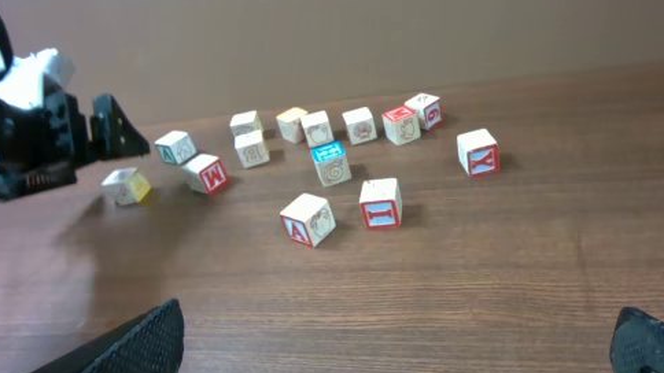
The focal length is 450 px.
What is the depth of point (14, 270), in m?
0.42
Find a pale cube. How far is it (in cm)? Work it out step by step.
Position in the image: (476, 144)
Edge pixels: (474, 130), (483, 175)
Span in pixels = √((483 - 474)² + (175 - 130)²) = 46 px
Actual span ≈ 4.2 cm
Depth = focal length · actual span / span in pixels = 450 · 4.2 / 46 = 41.1 cm
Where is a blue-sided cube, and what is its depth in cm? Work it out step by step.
Position in the image: (329, 155)
Edge pixels: (325, 144), (338, 183)
Span in pixels = √((338 - 325)² + (183 - 144)²) = 41 px
Actual span ≈ 4.1 cm
Depth = focal length · actual span / span in pixels = 450 · 4.1 / 41 = 45.0 cm
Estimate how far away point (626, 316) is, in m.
0.09
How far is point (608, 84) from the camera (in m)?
0.52
